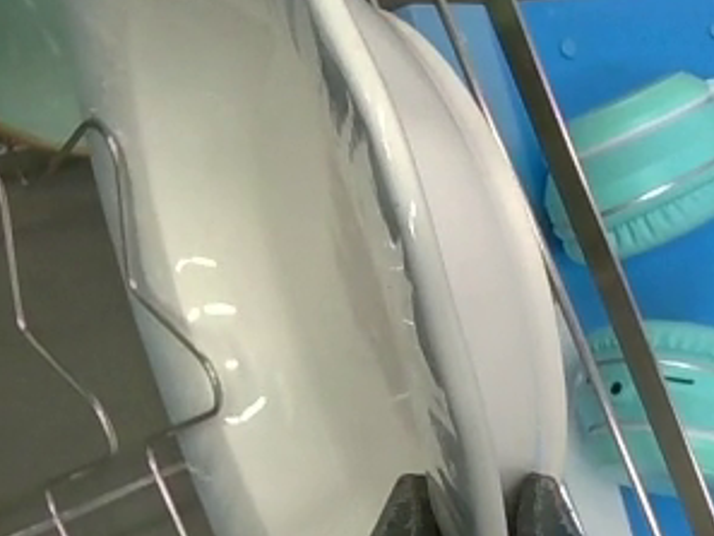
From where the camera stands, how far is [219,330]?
248 mm

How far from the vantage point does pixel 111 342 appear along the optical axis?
0.328 m

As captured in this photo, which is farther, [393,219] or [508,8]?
[508,8]

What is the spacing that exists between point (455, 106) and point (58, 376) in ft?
0.647

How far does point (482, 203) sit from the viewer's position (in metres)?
0.161

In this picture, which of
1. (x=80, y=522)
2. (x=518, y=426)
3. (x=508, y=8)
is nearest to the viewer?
(x=518, y=426)

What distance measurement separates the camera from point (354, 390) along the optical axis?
0.225m

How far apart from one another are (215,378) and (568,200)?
117mm

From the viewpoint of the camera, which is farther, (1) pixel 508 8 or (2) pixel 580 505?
(2) pixel 580 505

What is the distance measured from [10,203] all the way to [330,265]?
0.485 ft

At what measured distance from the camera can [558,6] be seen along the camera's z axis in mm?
416

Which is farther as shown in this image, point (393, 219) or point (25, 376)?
point (25, 376)

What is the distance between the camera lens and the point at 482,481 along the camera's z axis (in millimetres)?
113

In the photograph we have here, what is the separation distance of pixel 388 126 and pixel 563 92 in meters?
0.315

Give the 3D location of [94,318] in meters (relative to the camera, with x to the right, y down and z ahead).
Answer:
(-0.085, 0.018, 0.328)

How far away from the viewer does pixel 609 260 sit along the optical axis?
0.277m

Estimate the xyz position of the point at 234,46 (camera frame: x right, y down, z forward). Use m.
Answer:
(-0.025, -0.046, 0.211)

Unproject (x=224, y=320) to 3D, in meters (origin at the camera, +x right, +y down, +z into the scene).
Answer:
(-0.033, 0.014, 0.248)

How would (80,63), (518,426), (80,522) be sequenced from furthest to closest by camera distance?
1. (80,522)
2. (80,63)
3. (518,426)

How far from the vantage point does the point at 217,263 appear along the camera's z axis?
0.245 meters

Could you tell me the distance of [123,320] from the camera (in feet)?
1.086

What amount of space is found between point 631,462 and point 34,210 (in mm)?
222

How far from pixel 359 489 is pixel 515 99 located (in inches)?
8.43
